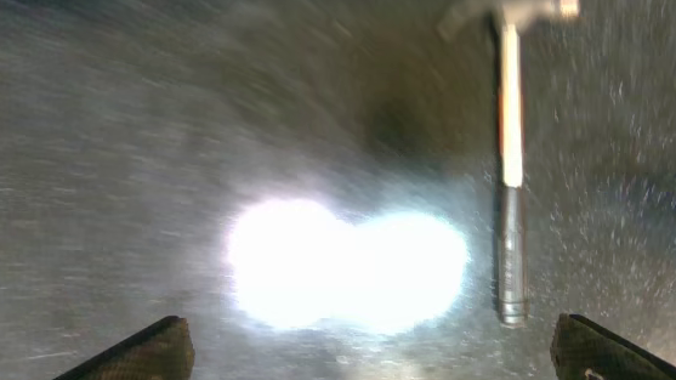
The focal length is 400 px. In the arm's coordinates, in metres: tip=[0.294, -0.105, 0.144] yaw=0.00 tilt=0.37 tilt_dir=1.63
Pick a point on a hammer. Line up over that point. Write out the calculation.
Hammer: at (510, 160)
Spot straight below the gripper: (381, 222)
Gap right in the image ≈ 0.073 m
Gap up in the image ≈ 0.039 m
Image right, in the arm's axes = (cos(yaw), sin(yaw)) = (cos(0.00), sin(0.00)) = (1.000, 0.000)
Image up, in the arm's axes = (-sin(yaw), cos(yaw)) = (0.000, 1.000)
Move = gap right × image right + gap up × image up = 0.073 × (1.000, 0.000) + 0.039 × (0.000, 1.000) = (0.073, 0.039) m
Target = tip + move = (0.294, -0.105) + (0.073, 0.039) = (0.367, -0.066) m
Distance to move = √(0.073² + 0.039²) = 0.083 m
Lined up before the move (within 0.02 m)? 0.083 ≥ 0.02, so no
